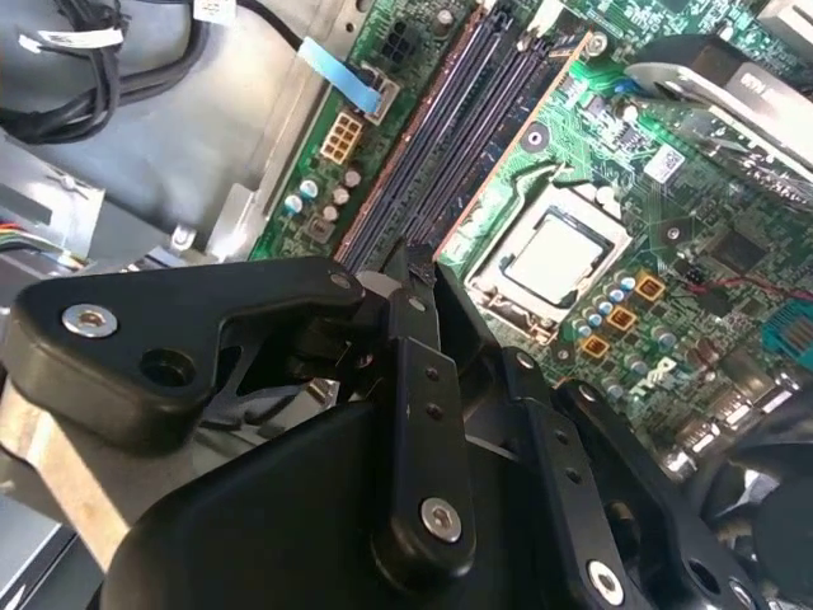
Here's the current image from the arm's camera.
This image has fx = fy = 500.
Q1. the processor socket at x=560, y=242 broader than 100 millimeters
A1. No.

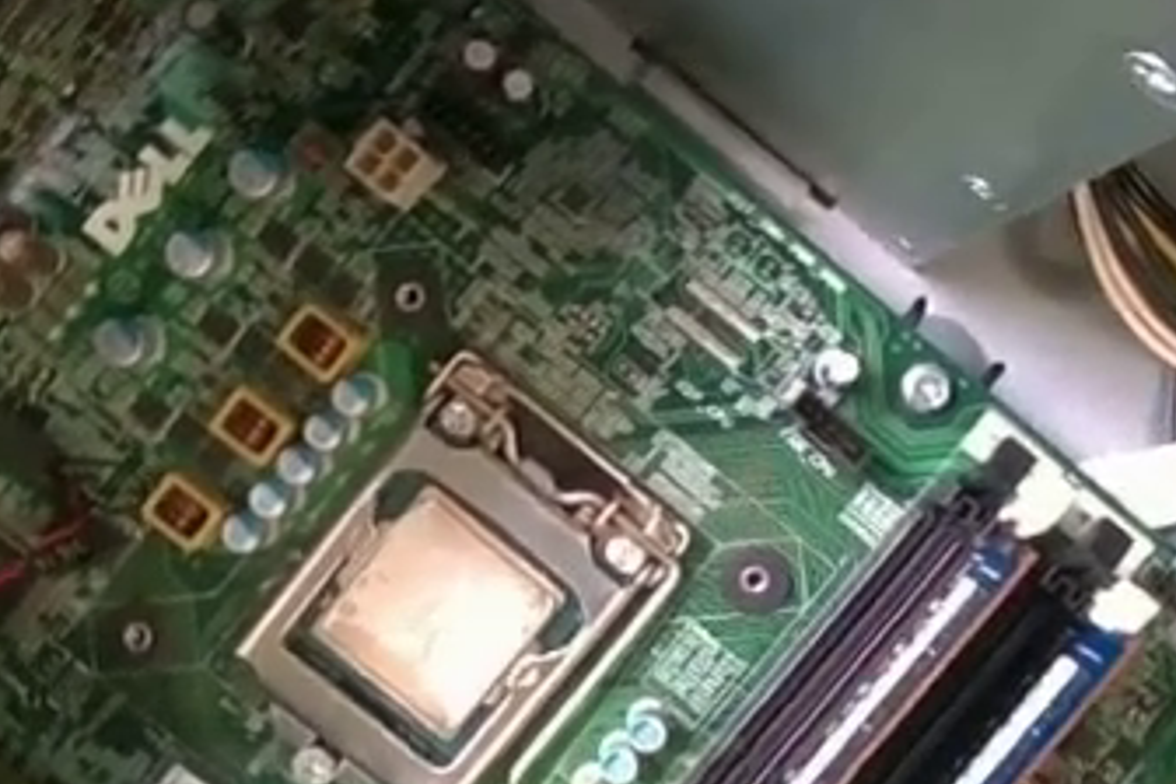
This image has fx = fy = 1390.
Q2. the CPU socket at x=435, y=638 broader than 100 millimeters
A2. No.

